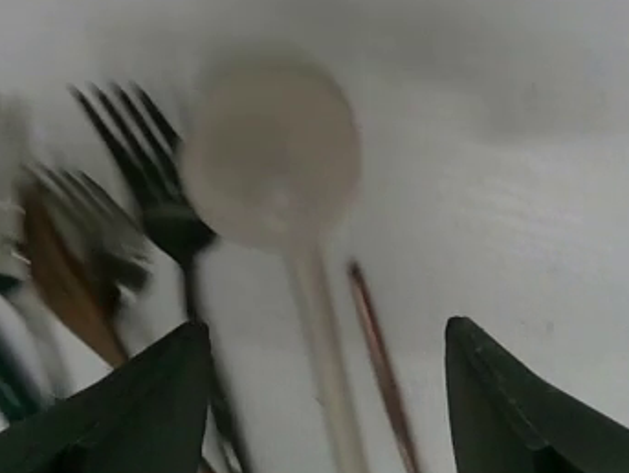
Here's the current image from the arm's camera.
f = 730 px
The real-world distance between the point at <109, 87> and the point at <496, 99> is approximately 4 inches.
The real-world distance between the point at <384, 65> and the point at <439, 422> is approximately 5 inches.
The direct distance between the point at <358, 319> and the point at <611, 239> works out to 3 inches.
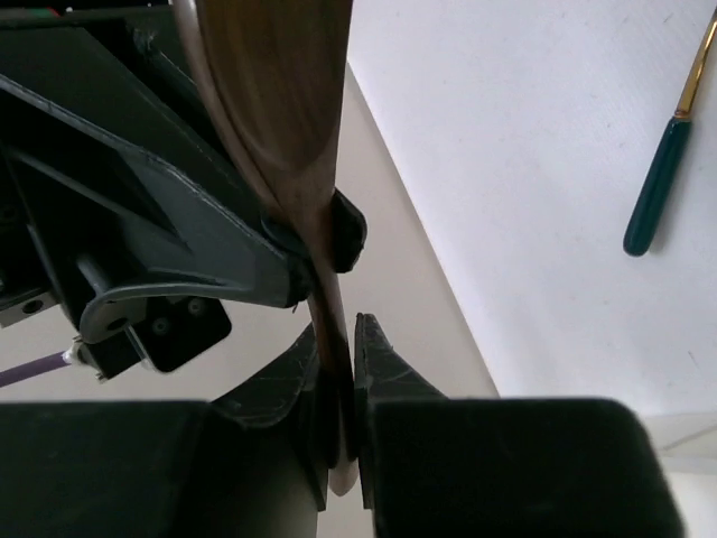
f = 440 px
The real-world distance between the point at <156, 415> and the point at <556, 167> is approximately 14 inches.
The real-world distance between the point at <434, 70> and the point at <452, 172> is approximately 4 inches.
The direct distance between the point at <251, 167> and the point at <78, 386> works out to 19 inches.
